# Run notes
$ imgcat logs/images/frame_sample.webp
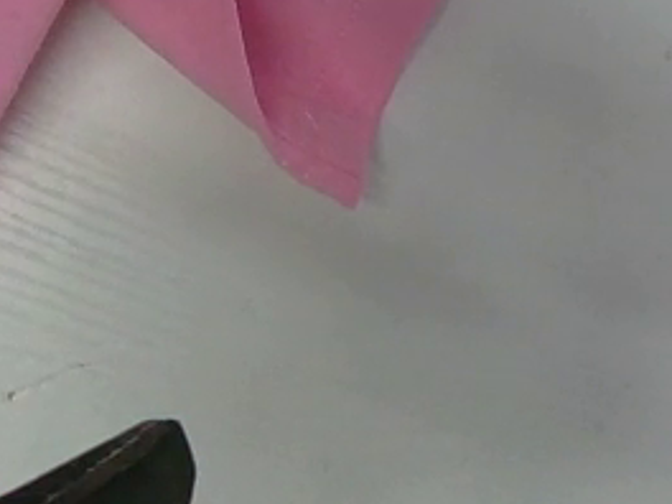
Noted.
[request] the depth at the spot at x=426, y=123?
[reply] The image puts the spot at x=426, y=123 at a depth of 9.0 inches.
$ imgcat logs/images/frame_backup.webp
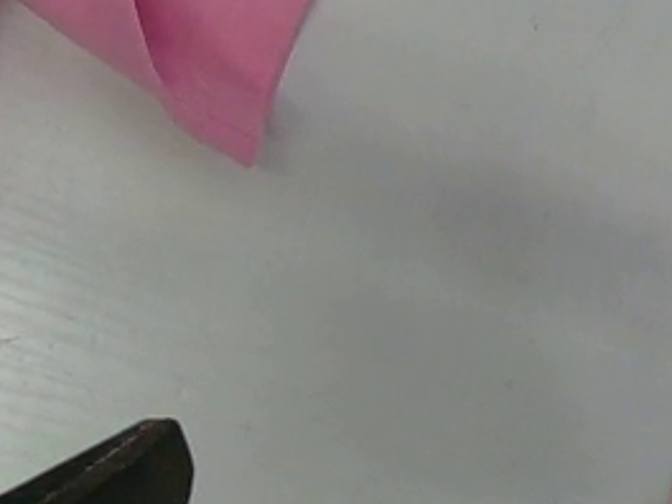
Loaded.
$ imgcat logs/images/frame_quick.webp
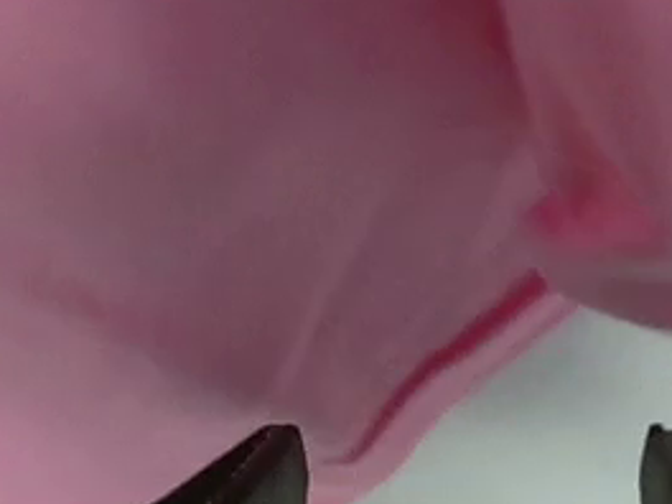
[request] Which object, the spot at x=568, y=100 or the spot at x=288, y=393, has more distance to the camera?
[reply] For the spot at x=568, y=100 versus the spot at x=288, y=393, the deeper object is the spot at x=288, y=393.
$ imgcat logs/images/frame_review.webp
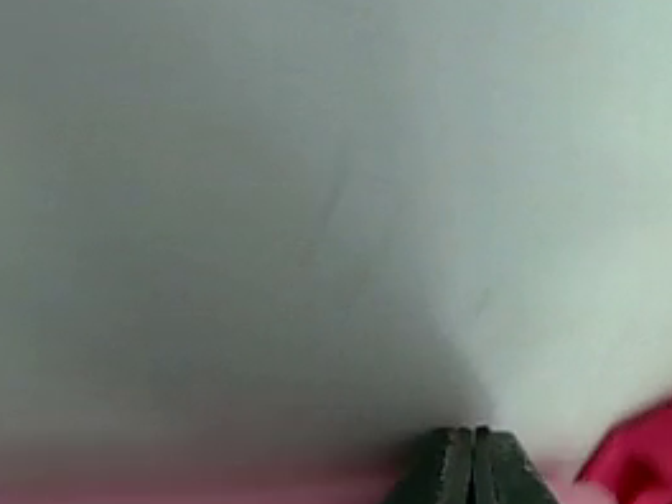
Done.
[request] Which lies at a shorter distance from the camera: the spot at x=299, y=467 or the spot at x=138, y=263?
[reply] In this photo, of the spot at x=299, y=467 and the spot at x=138, y=263, the one closer to the camera is the spot at x=138, y=263.
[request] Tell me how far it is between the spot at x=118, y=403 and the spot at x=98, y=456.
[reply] Measured point to point, the spot at x=118, y=403 and the spot at x=98, y=456 are 0.3 inches apart.
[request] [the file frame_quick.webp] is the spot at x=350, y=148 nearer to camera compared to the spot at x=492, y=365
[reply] yes
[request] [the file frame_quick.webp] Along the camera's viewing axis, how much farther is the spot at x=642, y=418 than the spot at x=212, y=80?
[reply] Subtracting the depth of the spot at x=212, y=80 from that of the spot at x=642, y=418 gives 2.8 inches.
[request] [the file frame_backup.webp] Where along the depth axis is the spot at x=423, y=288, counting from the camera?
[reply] The z-distance from the camera to the spot at x=423, y=288 is 10.6 inches.
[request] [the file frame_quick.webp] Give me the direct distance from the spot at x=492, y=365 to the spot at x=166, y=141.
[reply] The spot at x=492, y=365 and the spot at x=166, y=141 are 2.9 inches apart.
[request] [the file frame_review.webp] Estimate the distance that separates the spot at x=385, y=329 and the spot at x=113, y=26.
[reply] The actual distance between the spot at x=385, y=329 and the spot at x=113, y=26 is close to 2.1 inches.
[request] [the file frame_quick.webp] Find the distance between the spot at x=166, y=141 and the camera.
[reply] From where the picture was taken, the spot at x=166, y=141 is about 5.0 inches away.
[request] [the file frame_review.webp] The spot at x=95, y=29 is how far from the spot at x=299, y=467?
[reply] Straight-line distance, the spot at x=299, y=467 to the spot at x=95, y=29: 2.9 inches.
